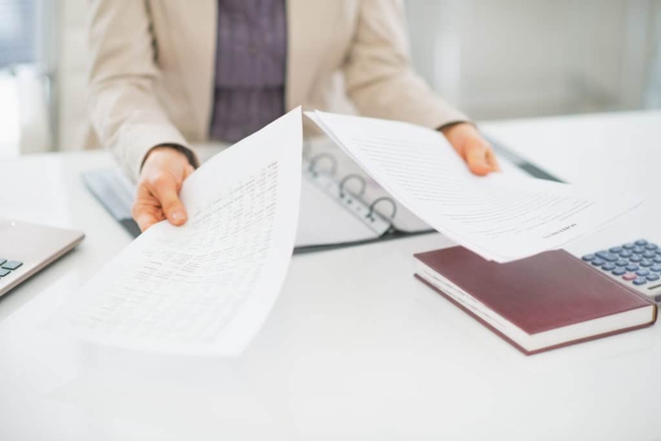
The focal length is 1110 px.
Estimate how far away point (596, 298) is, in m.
1.014
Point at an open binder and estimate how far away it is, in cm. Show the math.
Position in the image: (319, 208)
Edges: (88, 188), (550, 178)
Size in the image = √((550 - 88)² + (188 - 178)²) = 462 px
True size ≈ 52.9 cm
Depth = focal length · true size / size in the image = 1110 · 52.9 / 462 = 127.1 cm
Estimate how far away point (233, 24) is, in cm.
154.5
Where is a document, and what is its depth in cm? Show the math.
Position in the image: (470, 195)
Edges: (306, 113), (589, 232)
Size in the image = √((589 - 306)² + (232 - 113)²) = 307 px
True size ≈ 29.9 cm
Depth = focal length · true size / size in the image = 1110 · 29.9 / 307 = 108.1 cm
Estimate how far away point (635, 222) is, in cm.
123.9
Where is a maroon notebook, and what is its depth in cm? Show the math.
Position in the image: (537, 298)
Edges: (416, 274), (656, 320)
Size in the image = √((656 - 416)² + (320 - 274)²) = 244 px
True size ≈ 22.5 cm
Depth = focal length · true size / size in the image = 1110 · 22.5 / 244 = 102.4 cm
